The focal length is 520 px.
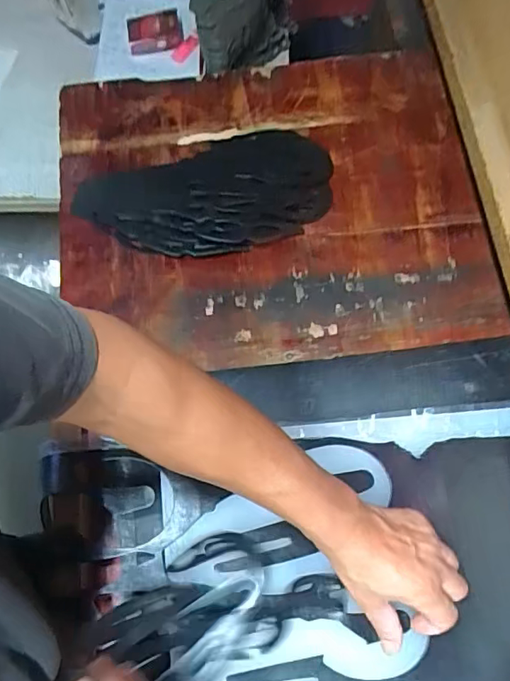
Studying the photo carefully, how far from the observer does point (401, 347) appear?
616mm

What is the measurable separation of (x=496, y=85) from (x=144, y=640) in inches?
26.46

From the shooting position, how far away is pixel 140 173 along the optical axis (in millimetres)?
688

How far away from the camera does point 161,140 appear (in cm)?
74.4

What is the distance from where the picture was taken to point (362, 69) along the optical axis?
771 millimetres

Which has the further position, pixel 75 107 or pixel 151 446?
pixel 75 107

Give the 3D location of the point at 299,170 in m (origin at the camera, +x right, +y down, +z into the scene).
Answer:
(0.049, -0.202, 0.704)

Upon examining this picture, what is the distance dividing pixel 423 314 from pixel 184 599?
1.371 feet

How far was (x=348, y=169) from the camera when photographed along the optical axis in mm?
712

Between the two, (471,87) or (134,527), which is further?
(471,87)

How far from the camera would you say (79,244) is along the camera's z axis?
65.7 cm

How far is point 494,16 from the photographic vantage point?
67.4cm

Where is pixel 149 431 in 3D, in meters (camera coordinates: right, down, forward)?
(-0.073, 0.064, 0.336)

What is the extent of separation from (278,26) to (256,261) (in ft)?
1.618

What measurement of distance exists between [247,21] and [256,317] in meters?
0.466

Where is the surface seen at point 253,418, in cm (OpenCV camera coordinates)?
(-0.3, 5.9, 36.7)

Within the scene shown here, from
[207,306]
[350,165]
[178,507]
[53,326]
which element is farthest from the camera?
[350,165]

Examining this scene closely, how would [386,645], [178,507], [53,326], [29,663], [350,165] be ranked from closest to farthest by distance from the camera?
[53,326] → [29,663] → [386,645] → [178,507] → [350,165]

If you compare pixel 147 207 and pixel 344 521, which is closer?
pixel 344 521

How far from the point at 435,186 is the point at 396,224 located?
8.2 centimetres

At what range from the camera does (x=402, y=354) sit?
1.999 feet

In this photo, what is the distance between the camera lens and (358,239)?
67.8 centimetres

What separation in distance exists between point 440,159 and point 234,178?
268mm
